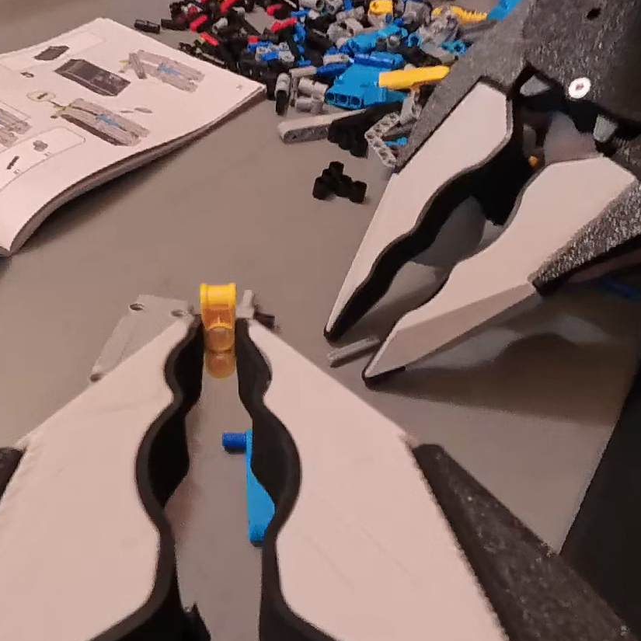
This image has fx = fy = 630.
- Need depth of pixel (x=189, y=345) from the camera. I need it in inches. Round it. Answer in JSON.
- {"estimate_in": 5}
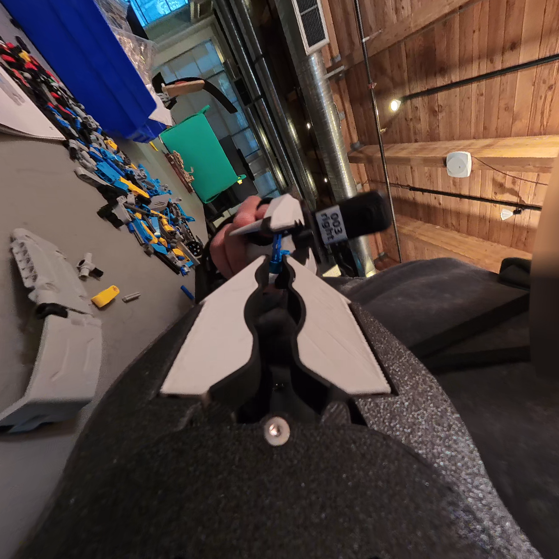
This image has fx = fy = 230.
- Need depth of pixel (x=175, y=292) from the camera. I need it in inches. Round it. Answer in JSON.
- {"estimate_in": 12}
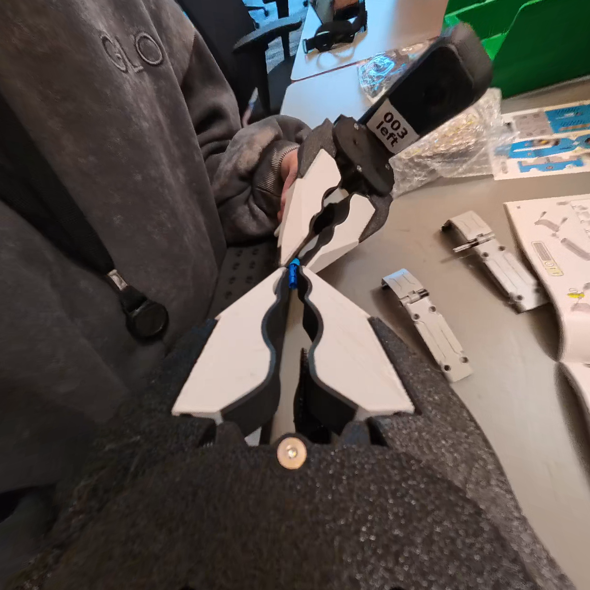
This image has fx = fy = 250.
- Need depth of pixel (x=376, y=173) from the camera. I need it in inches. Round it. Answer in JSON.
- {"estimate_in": 8}
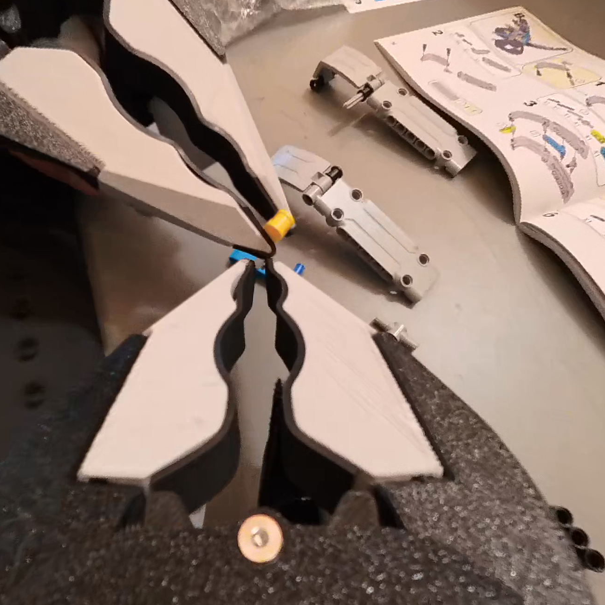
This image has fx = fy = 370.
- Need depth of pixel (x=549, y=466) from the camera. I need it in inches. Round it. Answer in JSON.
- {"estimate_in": 7}
